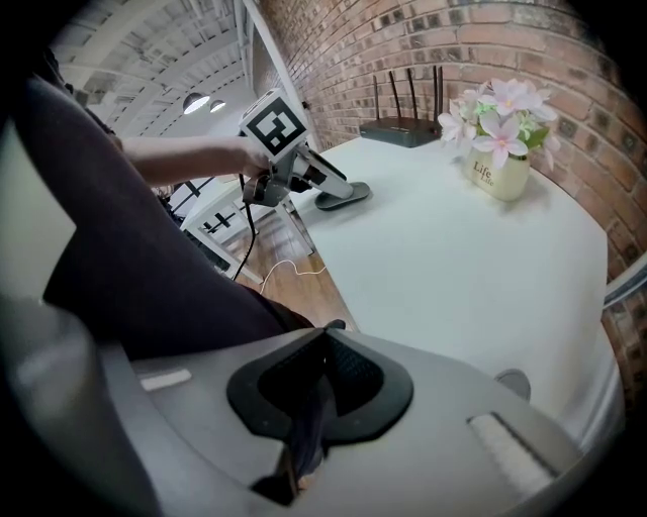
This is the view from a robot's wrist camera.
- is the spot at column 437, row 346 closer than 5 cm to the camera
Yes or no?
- no
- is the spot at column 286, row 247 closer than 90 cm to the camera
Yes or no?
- no
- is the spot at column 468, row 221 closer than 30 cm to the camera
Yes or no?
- yes
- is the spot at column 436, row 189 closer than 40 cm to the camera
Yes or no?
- yes
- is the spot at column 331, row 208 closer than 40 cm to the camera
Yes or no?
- yes
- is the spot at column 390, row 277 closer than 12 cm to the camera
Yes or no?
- no
